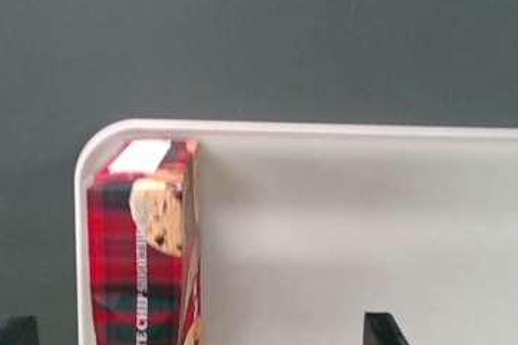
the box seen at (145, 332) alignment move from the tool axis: left 2.1 centimetres, down 2.3 centimetres
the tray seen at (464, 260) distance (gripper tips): 20.2 centimetres
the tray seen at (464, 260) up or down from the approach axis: down
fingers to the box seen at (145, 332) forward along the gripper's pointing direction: 3.3 centimetres
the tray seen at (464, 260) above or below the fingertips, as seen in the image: above
